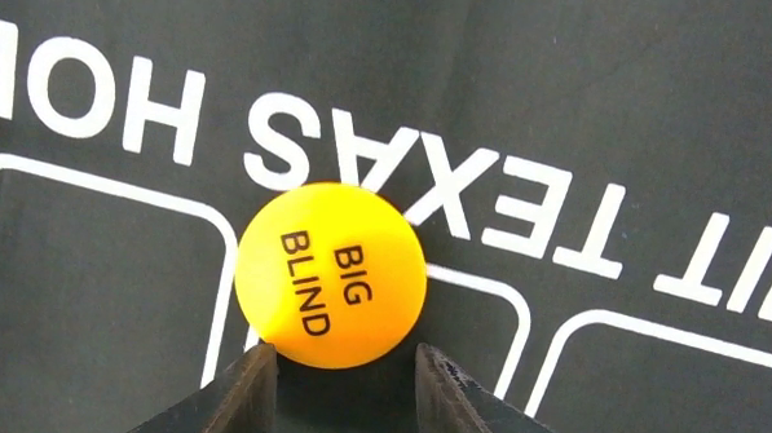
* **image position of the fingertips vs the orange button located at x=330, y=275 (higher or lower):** Lower.
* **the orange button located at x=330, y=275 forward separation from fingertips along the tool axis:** 0.5 inches.
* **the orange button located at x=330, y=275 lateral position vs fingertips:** Left by 0.1 inches.
